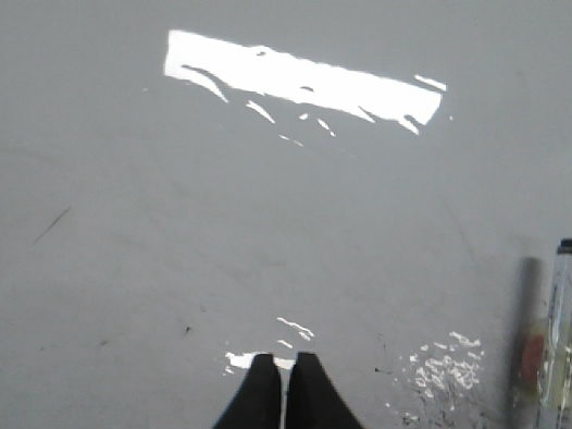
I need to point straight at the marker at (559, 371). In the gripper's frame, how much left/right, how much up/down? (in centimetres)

right by 13.8; down by 8.5

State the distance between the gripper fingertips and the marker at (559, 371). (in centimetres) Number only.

20.9

